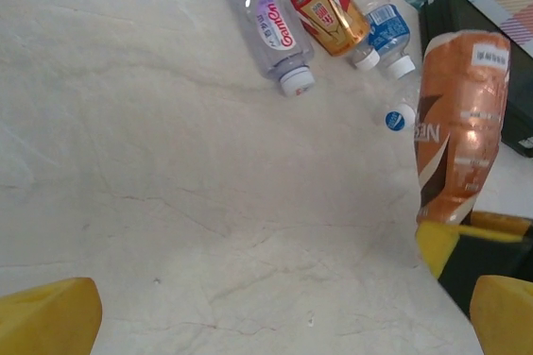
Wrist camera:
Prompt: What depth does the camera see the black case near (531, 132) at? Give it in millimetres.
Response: Around 615 millimetres

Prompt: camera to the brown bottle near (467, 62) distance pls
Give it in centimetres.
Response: Around 24.0 centimetres

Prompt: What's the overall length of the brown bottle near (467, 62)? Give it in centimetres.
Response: Around 12.8 centimetres

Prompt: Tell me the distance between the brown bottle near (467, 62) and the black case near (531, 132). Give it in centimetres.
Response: Around 47.8 centimetres

